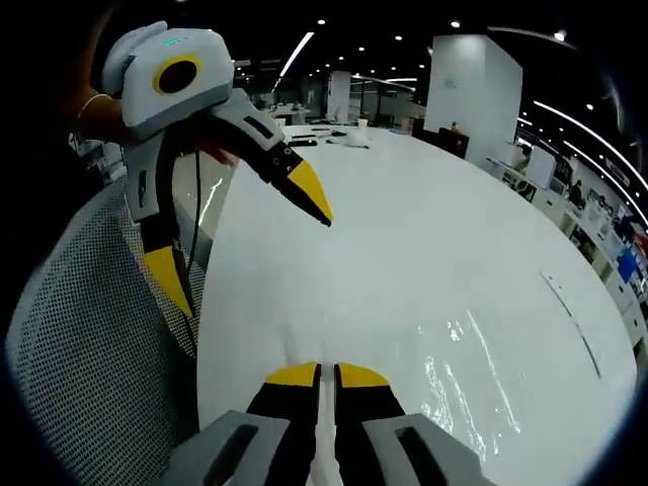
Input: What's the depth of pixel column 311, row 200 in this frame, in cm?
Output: Looks like 14.5cm.
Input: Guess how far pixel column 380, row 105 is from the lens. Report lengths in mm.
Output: It's about 4524mm away.
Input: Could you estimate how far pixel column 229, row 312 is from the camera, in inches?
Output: Approximately 8.1in.
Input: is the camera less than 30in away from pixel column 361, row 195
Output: Yes
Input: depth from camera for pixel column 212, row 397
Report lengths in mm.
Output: Around 136mm.
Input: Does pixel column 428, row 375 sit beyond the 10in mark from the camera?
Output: No
